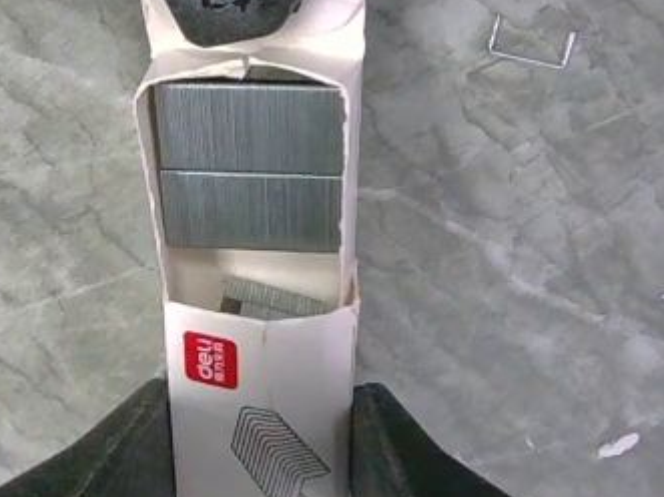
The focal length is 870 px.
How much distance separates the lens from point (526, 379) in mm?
160

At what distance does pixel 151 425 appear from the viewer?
0.396ft

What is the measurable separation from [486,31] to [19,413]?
100 millimetres

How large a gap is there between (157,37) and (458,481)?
6.6cm

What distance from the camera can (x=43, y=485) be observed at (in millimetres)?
96

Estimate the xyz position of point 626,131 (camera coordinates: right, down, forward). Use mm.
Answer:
(48, -19, 145)

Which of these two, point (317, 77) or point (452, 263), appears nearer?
point (317, 77)

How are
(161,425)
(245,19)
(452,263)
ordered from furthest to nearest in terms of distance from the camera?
(452,263), (161,425), (245,19)

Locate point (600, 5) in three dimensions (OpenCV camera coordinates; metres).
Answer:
(0.041, -0.037, 0.138)

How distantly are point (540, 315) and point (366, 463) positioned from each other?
5.8cm

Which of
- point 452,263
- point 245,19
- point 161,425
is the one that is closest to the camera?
point 245,19

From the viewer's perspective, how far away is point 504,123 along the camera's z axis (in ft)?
0.467

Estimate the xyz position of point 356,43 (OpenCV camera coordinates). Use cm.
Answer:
(0.3, -2.6, 11.1)

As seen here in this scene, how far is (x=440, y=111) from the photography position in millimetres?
140

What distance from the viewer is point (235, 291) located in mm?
125

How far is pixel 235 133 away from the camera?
0.113 meters

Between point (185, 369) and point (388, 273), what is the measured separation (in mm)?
40

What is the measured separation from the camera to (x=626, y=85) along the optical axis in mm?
143

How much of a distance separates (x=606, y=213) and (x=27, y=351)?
0.101 m

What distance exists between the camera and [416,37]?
0.135 m

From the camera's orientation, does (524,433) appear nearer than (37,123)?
No

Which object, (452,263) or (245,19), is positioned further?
(452,263)
